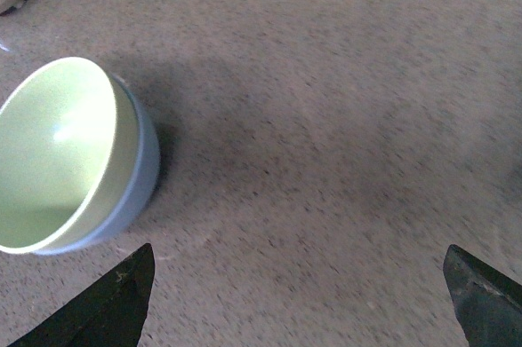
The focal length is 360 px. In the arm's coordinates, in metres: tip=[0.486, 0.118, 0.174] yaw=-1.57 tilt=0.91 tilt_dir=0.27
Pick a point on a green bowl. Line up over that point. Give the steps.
Green bowl: at (60, 148)
Where the gripper would land: (344, 280)
Error right in the image: about -0.220 m
Error up in the image: about 0.102 m
Image right, in the arm's axes = (cos(yaw), sin(yaw)) = (cos(-1.57), sin(-1.57)) = (0.001, -1.000)
Image up, in the arm's axes = (-sin(yaw), cos(yaw)) = (1.000, 0.001)
Move = error right * image right + error up * image up = -0.220 * (0.001, -1.000) + 0.102 * (1.000, 0.001) = (0.102, 0.220) m
Target = tip + move = (0.486, 0.118) + (0.102, 0.220) = (0.588, 0.338) m
Length of the move = sqrt(0.102^2 + 0.220^2) = 0.242 m
Lined up before moving (within 0.02 m)? 0.242 >= 0.02, so no
